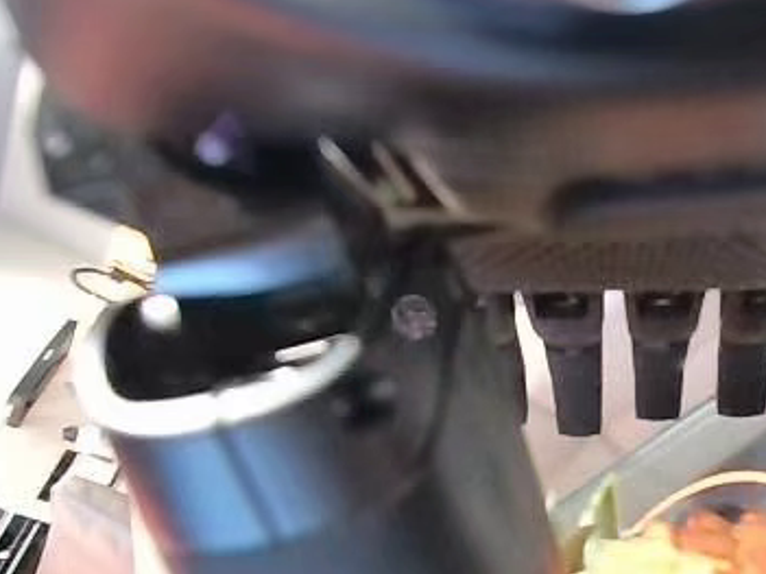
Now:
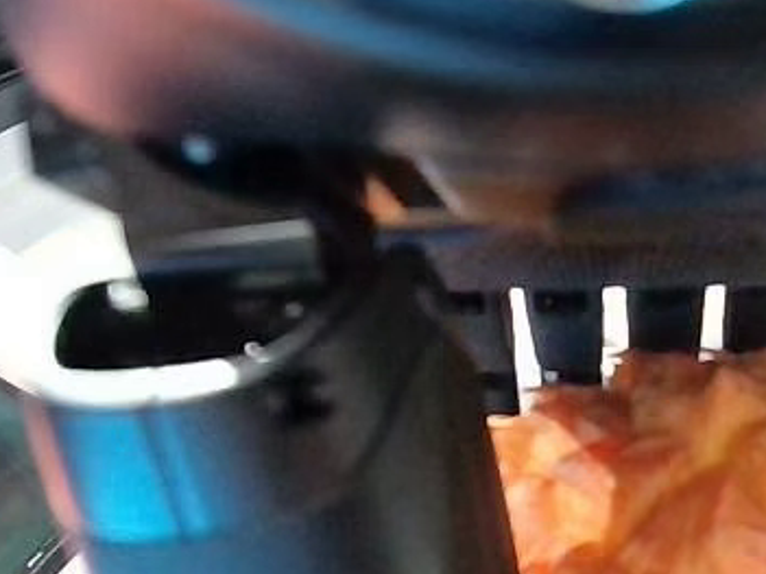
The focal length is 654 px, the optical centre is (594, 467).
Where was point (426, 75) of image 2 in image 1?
on the gripper
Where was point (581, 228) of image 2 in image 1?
on the gripper
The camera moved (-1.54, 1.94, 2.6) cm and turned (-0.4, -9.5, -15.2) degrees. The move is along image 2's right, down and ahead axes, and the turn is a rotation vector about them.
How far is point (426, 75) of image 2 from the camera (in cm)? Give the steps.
Same point in image 1: it moves with the camera, so can't triangulate
Depth by eye ≈ 4.6 cm
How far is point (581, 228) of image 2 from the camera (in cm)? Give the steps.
Same point in image 1: it moves with the camera, so can't triangulate
Depth by eye ≈ 6.4 cm
